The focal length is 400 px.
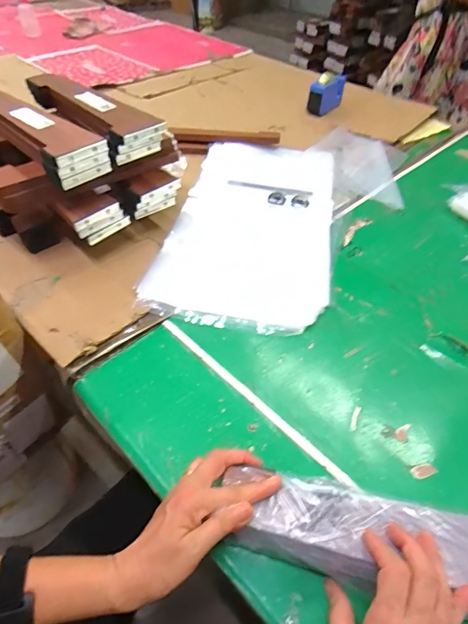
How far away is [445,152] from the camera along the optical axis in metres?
0.954

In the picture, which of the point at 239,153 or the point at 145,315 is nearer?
the point at 145,315

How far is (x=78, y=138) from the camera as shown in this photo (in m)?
0.589

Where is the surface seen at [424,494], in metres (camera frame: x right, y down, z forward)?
(0.206, 0.198, 0.428)

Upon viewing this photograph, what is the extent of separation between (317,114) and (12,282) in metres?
0.861

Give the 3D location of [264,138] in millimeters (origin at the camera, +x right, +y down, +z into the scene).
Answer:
(69, -397, 909)

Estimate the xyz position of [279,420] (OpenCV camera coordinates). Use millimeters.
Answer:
(56, 133, 485)

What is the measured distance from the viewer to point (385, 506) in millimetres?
382

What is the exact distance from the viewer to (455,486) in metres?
0.434

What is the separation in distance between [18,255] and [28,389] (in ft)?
0.721

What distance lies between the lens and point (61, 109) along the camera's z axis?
2.193 ft

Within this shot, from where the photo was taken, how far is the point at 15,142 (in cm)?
63.0

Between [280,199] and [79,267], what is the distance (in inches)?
15.18

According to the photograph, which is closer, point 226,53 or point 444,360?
point 444,360

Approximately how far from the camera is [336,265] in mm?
681

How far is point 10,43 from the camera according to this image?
4.571 feet

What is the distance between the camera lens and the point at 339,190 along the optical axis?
0.823 m

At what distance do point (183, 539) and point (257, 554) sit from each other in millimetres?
97

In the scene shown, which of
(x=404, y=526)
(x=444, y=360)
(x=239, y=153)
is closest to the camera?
(x=404, y=526)

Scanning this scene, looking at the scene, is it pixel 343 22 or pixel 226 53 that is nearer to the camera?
pixel 226 53

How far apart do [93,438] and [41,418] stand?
452mm

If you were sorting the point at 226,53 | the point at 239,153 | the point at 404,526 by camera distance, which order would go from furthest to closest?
the point at 226,53, the point at 239,153, the point at 404,526

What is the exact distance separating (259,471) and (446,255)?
0.518 m
